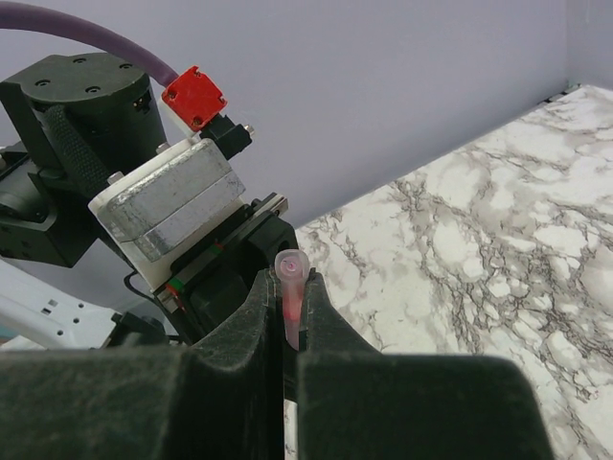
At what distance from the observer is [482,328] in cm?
37.5

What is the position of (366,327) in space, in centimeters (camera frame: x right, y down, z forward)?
(6.6, 11.0, 43.8)

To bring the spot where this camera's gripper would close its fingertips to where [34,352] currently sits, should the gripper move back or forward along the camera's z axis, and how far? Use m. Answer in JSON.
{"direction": "back", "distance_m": 0.115}

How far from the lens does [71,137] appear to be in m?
0.169

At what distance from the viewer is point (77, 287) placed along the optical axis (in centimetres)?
71.2

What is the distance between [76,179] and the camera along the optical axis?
0.178 meters

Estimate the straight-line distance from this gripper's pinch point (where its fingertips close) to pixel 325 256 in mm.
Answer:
406

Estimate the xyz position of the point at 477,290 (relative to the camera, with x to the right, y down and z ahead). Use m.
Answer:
(0.182, 0.063, 0.406)

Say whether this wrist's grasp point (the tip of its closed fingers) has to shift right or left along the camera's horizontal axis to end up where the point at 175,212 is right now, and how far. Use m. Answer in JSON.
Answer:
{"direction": "left", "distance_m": 0.047}

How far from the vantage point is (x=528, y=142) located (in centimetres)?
52.8

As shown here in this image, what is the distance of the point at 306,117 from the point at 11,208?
0.484 m

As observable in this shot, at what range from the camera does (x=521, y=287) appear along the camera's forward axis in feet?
1.264

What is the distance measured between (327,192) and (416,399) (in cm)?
68.8

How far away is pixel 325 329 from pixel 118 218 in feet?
0.308

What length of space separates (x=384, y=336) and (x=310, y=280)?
0.316 metres

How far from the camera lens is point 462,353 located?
14.23 inches

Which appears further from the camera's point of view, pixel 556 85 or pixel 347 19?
pixel 556 85

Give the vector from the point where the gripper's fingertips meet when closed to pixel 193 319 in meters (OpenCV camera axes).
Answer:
(-0.047, 0.020, 0.023)

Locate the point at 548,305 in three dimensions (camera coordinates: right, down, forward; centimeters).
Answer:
(23.2, 7.0, 36.1)

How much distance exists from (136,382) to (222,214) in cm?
14.7

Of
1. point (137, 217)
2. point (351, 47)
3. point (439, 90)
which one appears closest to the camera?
point (137, 217)

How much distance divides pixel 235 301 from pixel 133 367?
0.143 metres

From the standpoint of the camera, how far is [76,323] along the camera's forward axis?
1.333 ft

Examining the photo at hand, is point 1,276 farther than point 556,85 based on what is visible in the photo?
No

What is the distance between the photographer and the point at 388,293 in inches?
17.99

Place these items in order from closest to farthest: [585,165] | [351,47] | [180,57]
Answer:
[585,165] → [180,57] → [351,47]

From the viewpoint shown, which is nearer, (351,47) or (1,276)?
(1,276)
